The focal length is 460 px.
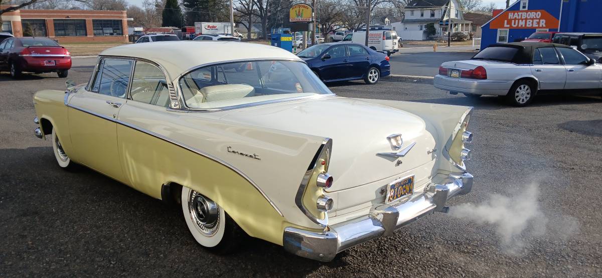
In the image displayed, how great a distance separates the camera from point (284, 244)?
2.72 m

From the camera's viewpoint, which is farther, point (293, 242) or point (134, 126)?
point (134, 126)

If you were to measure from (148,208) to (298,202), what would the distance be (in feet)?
7.31

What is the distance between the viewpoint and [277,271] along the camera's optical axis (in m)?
3.22

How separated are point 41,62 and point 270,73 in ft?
47.3

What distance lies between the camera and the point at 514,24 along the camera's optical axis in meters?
29.3

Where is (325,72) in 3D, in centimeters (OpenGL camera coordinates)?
(79, 211, -1465)

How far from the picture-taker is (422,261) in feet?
11.1

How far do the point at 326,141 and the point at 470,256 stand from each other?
5.58 feet

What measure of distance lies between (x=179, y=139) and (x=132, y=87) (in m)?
1.09

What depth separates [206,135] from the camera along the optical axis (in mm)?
3182

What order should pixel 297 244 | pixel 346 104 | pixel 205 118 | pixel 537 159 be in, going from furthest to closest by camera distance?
pixel 537 159 → pixel 346 104 → pixel 205 118 → pixel 297 244

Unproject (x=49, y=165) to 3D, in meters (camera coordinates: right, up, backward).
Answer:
(-3.10, -0.33, -5.70)

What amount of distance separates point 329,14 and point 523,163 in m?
58.7

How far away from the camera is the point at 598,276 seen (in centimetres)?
317

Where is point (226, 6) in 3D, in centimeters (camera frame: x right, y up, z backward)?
(-1254, 2233, -7756)

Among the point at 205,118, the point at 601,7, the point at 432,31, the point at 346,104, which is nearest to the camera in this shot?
the point at 205,118

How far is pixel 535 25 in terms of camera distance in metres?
28.0

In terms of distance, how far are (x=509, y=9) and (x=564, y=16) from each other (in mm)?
4604

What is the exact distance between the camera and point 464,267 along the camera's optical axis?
328 cm

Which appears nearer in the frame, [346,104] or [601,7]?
[346,104]

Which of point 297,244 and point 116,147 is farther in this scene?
point 116,147

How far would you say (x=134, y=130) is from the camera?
3.81 meters
